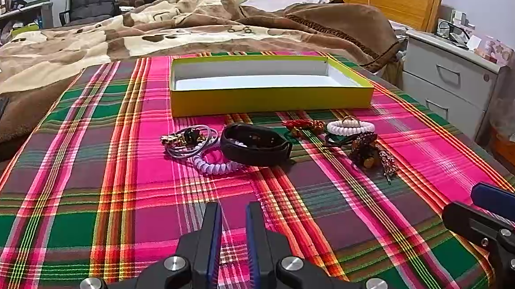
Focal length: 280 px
Next: the black strap located at (x=270, y=150) or the yellow box, which is closer to the camera?
The black strap
How far off is the black strap located at (x=270, y=150) from the plaid cloth located at (x=91, y=198), in centimeters?
15.9 cm
the black strap located at (x=270, y=150), width
Give it in centimeters.
6.4 cm
Report the point-to-point distance between the brown blanket located at (x=186, y=25) and the yellow box located at (x=305, y=89). Give it in centimeters.
101.5 cm
